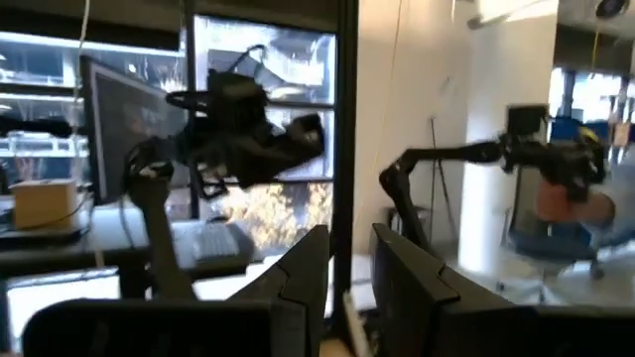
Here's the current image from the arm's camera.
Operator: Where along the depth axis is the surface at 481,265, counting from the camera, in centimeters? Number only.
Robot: 318.8
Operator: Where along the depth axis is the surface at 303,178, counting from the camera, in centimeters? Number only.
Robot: 339.6
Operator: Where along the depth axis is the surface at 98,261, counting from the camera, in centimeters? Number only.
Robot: 91.5
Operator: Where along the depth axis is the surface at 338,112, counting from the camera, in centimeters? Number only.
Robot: 69.5
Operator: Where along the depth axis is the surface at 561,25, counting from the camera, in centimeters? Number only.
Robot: 344.6
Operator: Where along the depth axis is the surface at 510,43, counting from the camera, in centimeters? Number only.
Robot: 343.1
